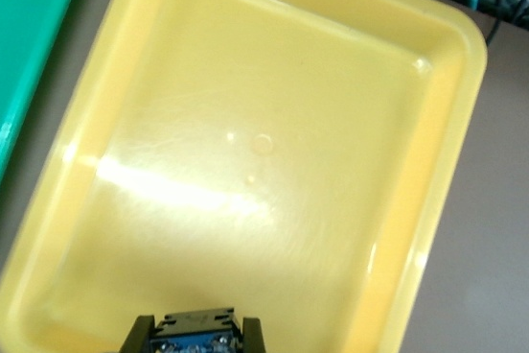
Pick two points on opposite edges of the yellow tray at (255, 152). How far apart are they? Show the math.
Physical span ≈ 26.5 cm
Edge pixels: (60, 130), (430, 242)
Span in the image = √((430 − 60)² + (242 − 130)²) = 387 px
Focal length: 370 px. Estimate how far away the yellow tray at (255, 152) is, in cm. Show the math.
Depth = focal length × physical span ÷ span in the image = 370 × 26.5 ÷ 387 = 25.3 cm
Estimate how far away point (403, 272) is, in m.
0.26
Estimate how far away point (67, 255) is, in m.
0.27
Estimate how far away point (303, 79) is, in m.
0.29
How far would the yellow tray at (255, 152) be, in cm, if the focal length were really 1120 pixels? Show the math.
Depth = focal length × physical span ÷ span in the image = 1120 × 26.5 ÷ 387 = 76.7 cm
